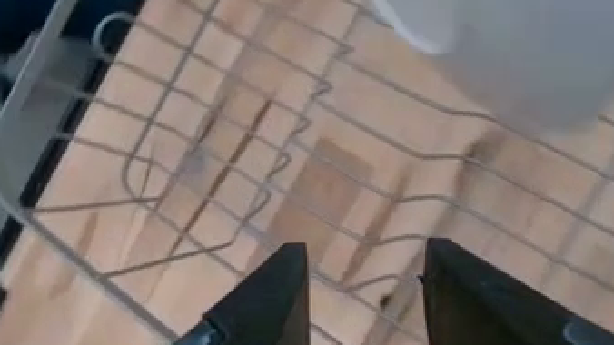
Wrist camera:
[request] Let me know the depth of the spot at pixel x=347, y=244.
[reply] 39.2 cm.
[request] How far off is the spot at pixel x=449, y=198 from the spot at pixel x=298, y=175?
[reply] 10.6 cm.
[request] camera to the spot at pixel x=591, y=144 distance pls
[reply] 34.8 cm.
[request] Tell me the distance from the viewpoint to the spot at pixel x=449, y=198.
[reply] 36.7 cm.
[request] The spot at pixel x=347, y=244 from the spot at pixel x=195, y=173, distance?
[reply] 13.0 cm.
